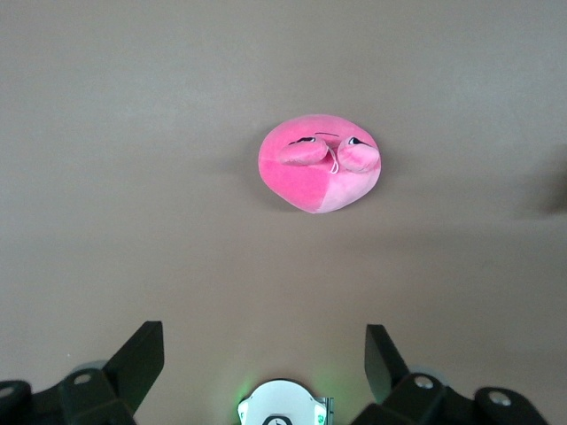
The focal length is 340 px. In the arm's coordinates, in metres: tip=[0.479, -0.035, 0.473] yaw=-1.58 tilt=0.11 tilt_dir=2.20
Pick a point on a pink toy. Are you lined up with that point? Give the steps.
Pink toy: pixel (320, 161)
Going straight down, the gripper lands at: (303, 211)
Offset right in the image ≈ 0.028 m
Offset up in the image ≈ 0.087 m
Image right, in the arm's axes = (cos(yaw), sin(yaw)) = (cos(-1.58), sin(-1.58)) = (-0.009, -1.000)
Image up, in the arm's axes = (-sin(yaw), cos(yaw)) = (1.000, -0.009)
Move = offset right × image right + offset up × image up = 0.028 × (-0.009, -1.000) + 0.087 × (1.000, -0.009) = (0.087, -0.029) m
Goal = tip + move = (0.479, -0.035) + (0.087, -0.029) = (0.566, -0.064) m
Distance to move = √(0.087² + (-0.029)²) = 0.092 m
Lined up (within 0.02 m)? 0.092 ≥ 0.02, so no
